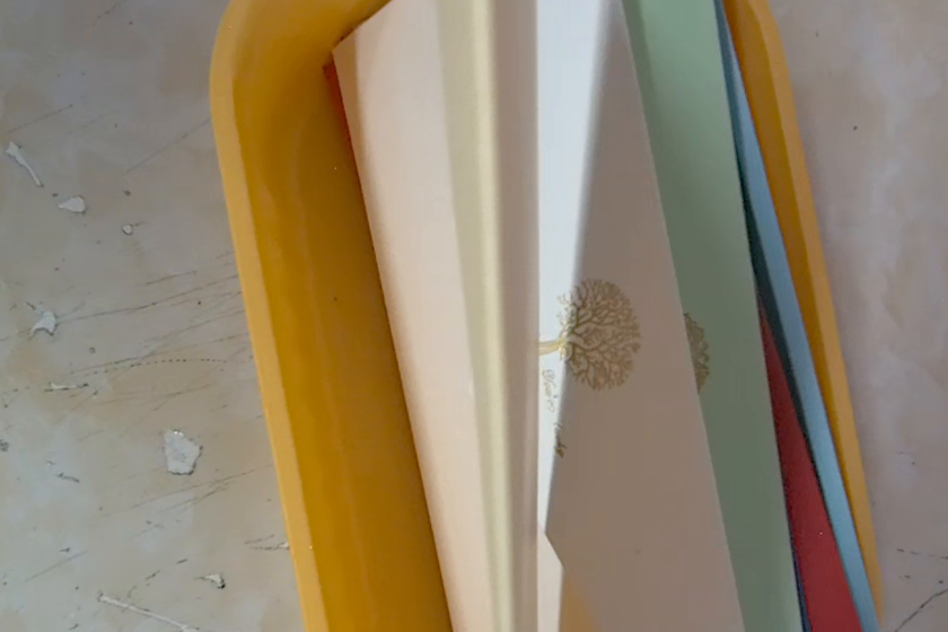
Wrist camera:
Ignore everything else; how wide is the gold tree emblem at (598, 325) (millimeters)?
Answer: 21
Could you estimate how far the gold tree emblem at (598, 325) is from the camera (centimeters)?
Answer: 18.6
